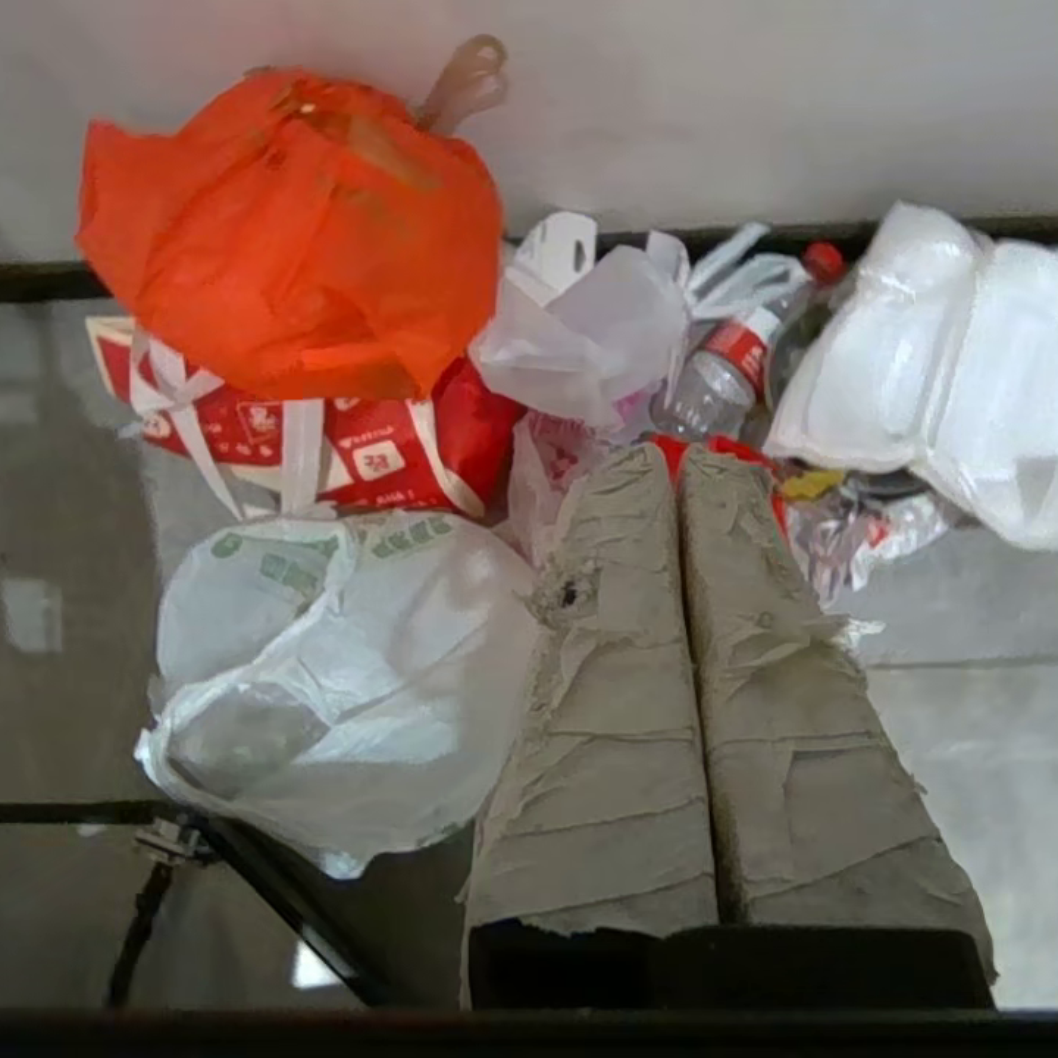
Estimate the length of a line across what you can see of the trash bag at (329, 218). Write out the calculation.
Physical size ≈ 23.6 cm
Edge pixels: (80, 218), (501, 218)
Size in pixels = 501 − 80 = 421 px
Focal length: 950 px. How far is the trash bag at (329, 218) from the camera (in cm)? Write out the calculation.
Distance from the camera = focal length × physical size / size in pixels = 950 × 23.6 / 421 = 53.3 cm
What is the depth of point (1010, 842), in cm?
70.4
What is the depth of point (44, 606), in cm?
77.4
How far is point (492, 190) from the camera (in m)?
0.596
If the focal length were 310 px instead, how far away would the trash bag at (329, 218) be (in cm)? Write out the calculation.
Distance from the camera = focal length × physical size / size in pixels = 310 × 23.6 / 421 = 17.4 cm
